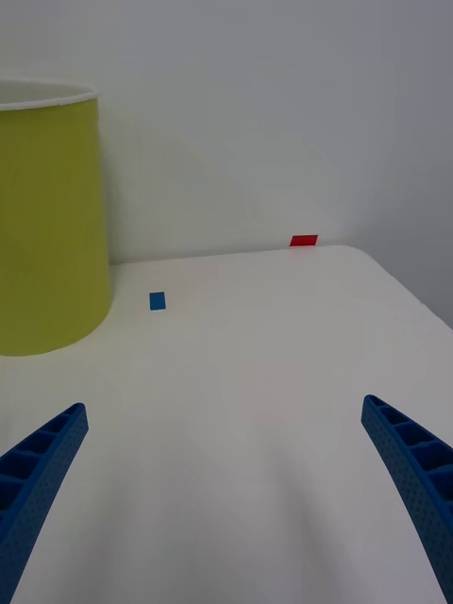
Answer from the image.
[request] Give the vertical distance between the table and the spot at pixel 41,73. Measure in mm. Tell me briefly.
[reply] It's 234 mm up.
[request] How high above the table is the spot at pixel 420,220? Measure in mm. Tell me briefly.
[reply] Its height is 35 mm.
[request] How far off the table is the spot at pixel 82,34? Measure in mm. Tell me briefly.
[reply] Its height is 268 mm.
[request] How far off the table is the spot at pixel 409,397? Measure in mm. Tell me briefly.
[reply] Its height is 0 mm.
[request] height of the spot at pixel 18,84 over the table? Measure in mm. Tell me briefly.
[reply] It's 225 mm up.
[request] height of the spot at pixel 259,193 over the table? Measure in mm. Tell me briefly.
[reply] It's 90 mm up.
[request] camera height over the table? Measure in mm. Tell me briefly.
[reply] It's 268 mm up.
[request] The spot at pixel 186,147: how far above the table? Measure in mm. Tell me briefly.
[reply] It's 155 mm up.
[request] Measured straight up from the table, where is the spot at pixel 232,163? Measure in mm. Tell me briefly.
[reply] It's 134 mm up.
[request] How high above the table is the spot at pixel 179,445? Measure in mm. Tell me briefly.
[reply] Its height is 0 mm.
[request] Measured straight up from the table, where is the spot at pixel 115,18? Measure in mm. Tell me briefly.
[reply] Its height is 282 mm.
